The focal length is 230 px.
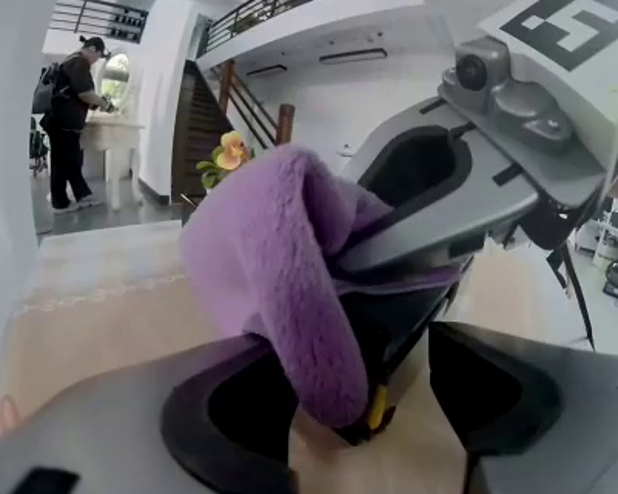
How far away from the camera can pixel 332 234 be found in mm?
107

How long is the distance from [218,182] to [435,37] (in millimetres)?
3526

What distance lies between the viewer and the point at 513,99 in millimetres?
72

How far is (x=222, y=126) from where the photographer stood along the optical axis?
3.478 meters

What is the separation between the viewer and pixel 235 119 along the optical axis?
3.694m

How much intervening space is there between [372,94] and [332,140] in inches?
38.57

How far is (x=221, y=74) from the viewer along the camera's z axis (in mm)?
3769

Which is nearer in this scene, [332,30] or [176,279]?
[176,279]

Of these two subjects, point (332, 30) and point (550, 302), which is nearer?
point (550, 302)

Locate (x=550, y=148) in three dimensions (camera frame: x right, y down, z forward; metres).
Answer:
(0.113, -0.045, 0.066)

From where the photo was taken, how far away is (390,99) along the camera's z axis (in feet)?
9.094

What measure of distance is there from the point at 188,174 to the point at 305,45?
2.723m

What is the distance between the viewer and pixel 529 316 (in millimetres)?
193

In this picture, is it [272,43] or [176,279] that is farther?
[272,43]

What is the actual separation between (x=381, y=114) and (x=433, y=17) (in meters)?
1.512

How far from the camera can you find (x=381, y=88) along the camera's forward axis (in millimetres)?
2797

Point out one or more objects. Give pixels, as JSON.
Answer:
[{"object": "cloth", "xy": [273, 265]}]

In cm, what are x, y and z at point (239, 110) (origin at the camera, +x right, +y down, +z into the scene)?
(-127.0, -226.0, 358.7)
